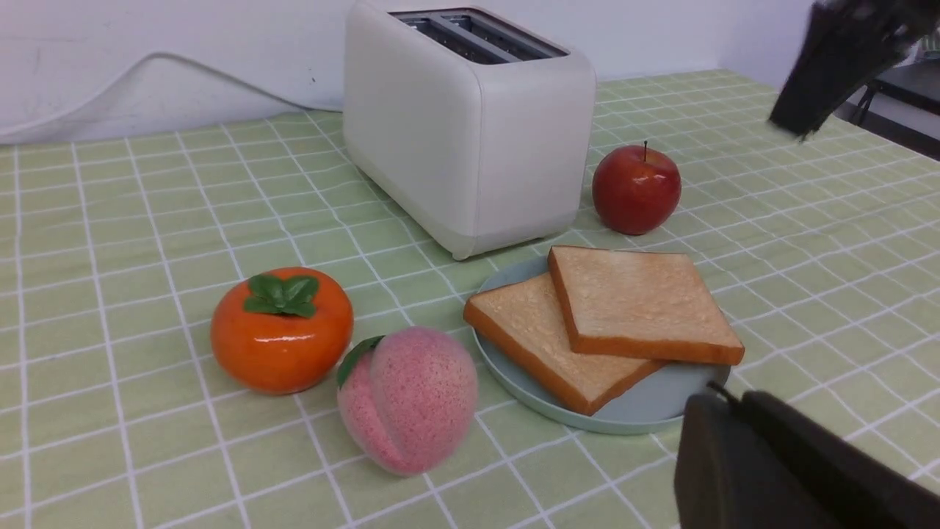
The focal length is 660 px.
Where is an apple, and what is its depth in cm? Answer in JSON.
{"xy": [637, 182], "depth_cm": 58.5}
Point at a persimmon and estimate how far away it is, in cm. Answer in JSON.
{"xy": [282, 317], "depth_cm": 39.4}
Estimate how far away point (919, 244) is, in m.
0.664
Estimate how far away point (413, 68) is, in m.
0.508
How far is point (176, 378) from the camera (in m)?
0.420
